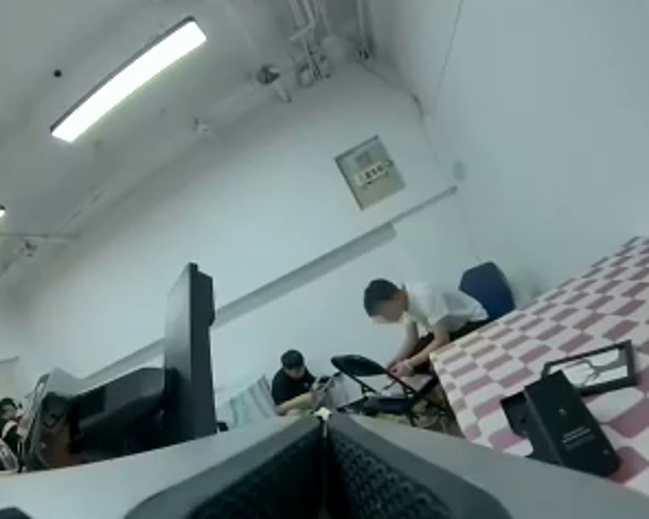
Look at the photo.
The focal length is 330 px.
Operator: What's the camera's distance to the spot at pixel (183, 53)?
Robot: It's 173.6 centimetres away.
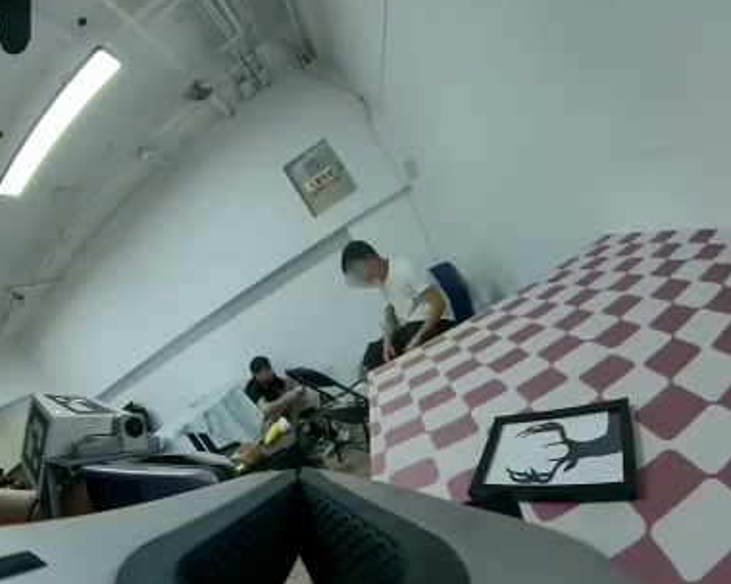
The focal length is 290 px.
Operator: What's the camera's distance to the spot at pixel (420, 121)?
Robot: It's 181.0 centimetres away.
